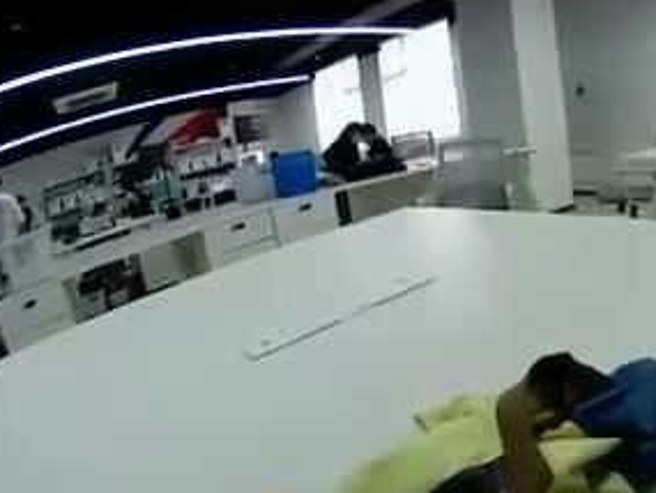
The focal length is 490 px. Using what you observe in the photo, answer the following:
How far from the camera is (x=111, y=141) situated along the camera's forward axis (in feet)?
21.155

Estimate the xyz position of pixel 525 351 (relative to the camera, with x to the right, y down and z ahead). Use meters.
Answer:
(0.183, 0.098, 0.419)

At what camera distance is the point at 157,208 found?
595.7 centimetres

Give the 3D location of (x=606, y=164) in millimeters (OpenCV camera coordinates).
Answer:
(2882, -943, 4500)

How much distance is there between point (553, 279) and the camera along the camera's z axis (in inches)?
22.98

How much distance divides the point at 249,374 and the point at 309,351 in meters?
0.075

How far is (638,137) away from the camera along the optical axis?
163.43 inches

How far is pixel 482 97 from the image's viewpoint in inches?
177.18

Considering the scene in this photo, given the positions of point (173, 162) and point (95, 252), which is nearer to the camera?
point (95, 252)

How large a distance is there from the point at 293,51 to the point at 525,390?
7.032 metres

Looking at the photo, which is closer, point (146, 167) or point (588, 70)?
point (588, 70)

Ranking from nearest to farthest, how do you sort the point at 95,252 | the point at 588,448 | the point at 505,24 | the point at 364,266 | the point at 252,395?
the point at 588,448
the point at 252,395
the point at 364,266
the point at 95,252
the point at 505,24

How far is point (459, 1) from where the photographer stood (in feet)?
14.725

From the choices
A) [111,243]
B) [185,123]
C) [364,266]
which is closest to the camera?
[364,266]

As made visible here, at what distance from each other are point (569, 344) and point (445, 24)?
5.793 meters

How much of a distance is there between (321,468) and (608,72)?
5.299 metres

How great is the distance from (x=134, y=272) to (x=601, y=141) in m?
5.091

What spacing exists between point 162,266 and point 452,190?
310.6 cm

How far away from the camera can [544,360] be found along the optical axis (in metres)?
0.272

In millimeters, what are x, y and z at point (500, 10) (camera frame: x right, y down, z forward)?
(1466, -2316, 4090)

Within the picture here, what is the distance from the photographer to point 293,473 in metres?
0.329

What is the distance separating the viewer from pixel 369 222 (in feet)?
4.342

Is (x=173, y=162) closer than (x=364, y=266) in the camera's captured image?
No
